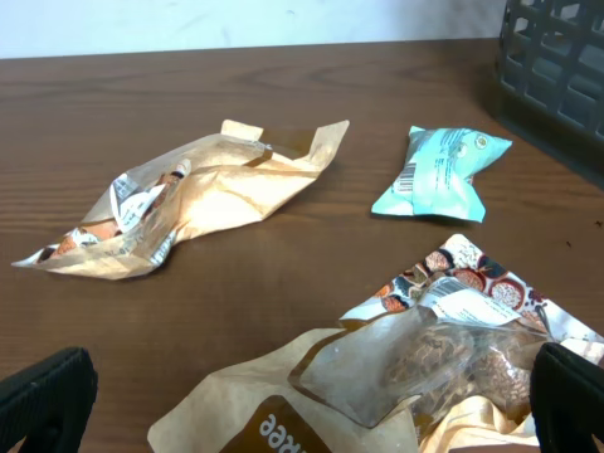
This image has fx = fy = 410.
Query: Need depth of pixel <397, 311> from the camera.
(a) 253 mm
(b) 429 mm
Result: (a) 253 mm
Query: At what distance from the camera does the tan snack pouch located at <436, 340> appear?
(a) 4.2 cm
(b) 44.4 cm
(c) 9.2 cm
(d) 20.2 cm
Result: (d) 20.2 cm
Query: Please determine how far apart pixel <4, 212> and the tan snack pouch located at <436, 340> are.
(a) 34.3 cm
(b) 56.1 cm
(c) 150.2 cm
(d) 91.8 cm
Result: (a) 34.3 cm
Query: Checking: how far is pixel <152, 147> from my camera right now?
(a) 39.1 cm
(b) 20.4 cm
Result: (a) 39.1 cm
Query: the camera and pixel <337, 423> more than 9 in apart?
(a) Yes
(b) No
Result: (b) No
